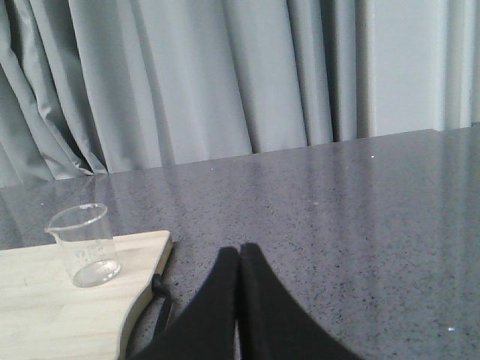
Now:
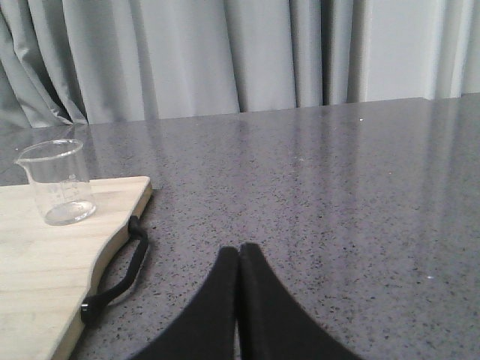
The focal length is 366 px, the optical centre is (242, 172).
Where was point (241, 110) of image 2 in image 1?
[253, 151]
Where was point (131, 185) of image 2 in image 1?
[152, 240]
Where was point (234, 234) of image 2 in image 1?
hidden
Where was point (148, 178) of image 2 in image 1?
[168, 232]
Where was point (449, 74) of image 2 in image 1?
[457, 105]
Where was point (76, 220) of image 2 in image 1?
[103, 281]
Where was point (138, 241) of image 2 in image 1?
[161, 299]
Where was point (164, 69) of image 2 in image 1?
[178, 117]
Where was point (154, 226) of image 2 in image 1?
[176, 282]
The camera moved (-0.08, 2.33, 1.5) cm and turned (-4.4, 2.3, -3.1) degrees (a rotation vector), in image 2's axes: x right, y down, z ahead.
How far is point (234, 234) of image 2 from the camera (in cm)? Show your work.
In image 1: hidden, so can't triangulate
Depth ≈ 31.1 cm
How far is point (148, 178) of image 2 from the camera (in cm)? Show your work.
In image 1: (168, 232)
Lens distortion: small
With the camera's turn undone = (168, 232) rotated by (4.4, -2.3, 3.1) degrees = (151, 199)
Disparity in y = 199 - 178 = 21 px
Pixels from centre = 199 - 172 = 27 px
Depth = (focal length × move down - pixels from centre × move ahead) / disparity = (366 × 2.33 - 27 × 1.5) / 21 = (852.78 - 40.5) / 21 = 812.28 / 21 = 38.7 cm
